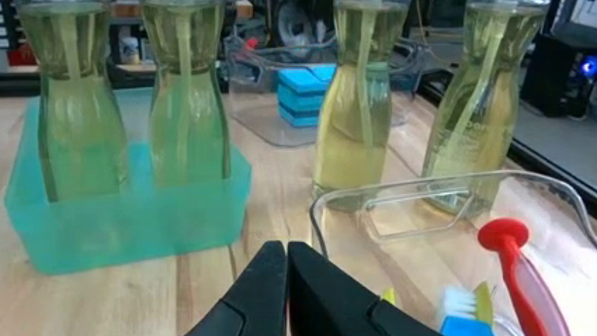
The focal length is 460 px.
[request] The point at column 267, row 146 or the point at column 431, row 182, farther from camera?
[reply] the point at column 267, row 146
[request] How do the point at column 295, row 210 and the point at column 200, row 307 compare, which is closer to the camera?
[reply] the point at column 200, row 307
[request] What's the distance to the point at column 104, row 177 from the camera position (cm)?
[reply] 34.3 centimeters
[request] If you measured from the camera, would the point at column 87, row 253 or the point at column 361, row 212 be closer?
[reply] the point at column 87, row 253
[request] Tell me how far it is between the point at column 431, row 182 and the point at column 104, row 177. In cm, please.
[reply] 30.0 centimeters
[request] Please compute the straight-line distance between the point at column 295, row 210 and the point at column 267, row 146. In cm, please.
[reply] 14.4 centimeters
